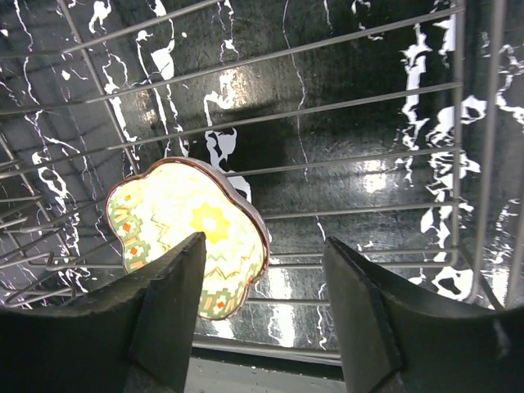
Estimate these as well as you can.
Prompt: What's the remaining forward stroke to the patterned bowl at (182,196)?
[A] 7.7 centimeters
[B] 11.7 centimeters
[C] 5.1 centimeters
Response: C

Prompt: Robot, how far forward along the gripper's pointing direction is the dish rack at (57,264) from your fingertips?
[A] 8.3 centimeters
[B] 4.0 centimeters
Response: A

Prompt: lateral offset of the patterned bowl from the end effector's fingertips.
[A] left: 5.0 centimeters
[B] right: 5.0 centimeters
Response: A

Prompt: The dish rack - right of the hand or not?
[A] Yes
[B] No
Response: B

